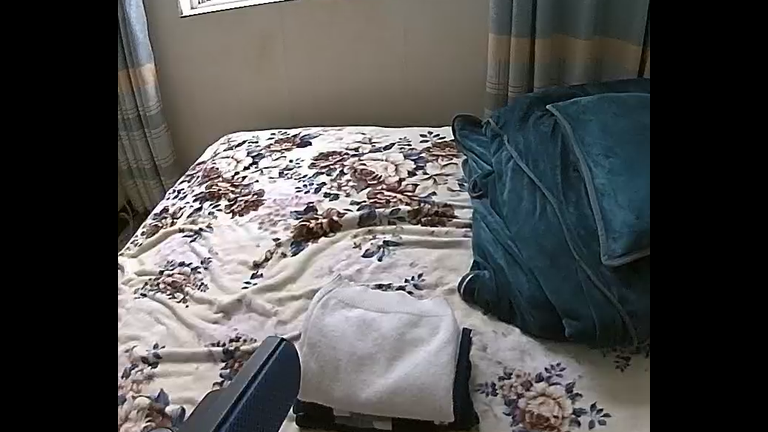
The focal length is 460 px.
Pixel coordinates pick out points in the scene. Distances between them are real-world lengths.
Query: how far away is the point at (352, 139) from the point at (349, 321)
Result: About 3.3 ft.
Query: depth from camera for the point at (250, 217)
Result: About 4.5 ft.
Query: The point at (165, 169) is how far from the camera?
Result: About 7.0 ft.
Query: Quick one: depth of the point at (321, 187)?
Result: About 4.8 ft.
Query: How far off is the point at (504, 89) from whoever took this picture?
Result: About 5.6 ft.
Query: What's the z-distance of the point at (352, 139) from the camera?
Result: About 5.7 ft.
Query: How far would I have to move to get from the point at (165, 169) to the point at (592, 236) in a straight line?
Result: About 6.7 ft.
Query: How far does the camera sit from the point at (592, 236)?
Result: About 2.8 ft.
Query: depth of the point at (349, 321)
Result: About 2.7 ft.
